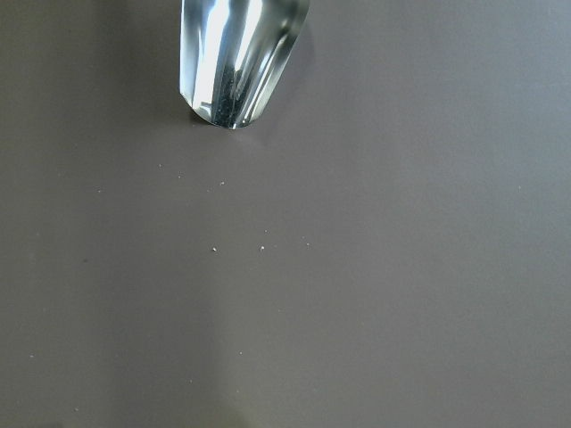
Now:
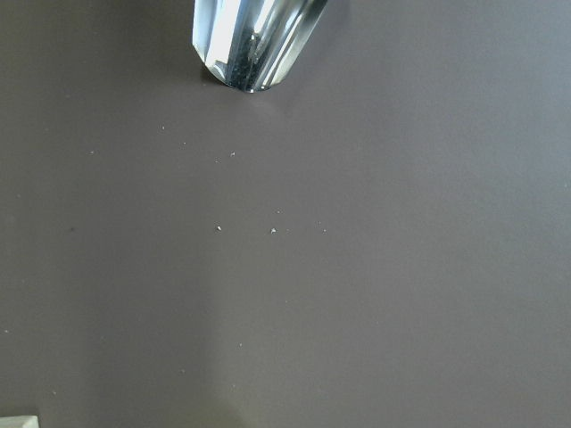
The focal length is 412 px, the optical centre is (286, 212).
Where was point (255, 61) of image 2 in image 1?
[236, 101]
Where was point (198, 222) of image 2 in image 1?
[195, 245]
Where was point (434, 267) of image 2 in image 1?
[409, 269]
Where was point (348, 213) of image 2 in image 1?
[328, 227]
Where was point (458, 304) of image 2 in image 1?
[433, 301]
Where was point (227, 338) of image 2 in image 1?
[229, 348]
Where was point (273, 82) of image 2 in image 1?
[252, 117]
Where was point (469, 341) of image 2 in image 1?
[447, 335]
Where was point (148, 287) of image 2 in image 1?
[155, 307]
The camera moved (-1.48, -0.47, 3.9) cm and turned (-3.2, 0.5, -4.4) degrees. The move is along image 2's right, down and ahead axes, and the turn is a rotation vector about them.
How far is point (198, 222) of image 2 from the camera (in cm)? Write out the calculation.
Match in image 1: (195, 245)
Lens distortion: small
With the camera's turn undone = (195, 245) rotated by (3.2, -0.5, 4.4) degrees = (190, 215)
Disparity in x = 190 - 198 = -8 px, too small to triangulate
Estimated depth ≈ 30.4 cm
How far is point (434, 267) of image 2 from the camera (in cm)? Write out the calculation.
Match in image 1: (409, 269)
Lens distortion: small
With the camera's turn undone = (409, 269) rotated by (3.2, -0.5, 4.4) degrees = (400, 255)
Disparity in x = 400 - 434 = -34 px
Pixels from centre = 400 - 286 = 114 px
Depth = (focal length * move right - pixels from centre * move ahead) / disparity = (412 * (-1.48) - 114 * 3.9) / (-34) = (-609.76 - 444.6) / (-34) = -1054.36 / (-34) = 31.0 cm
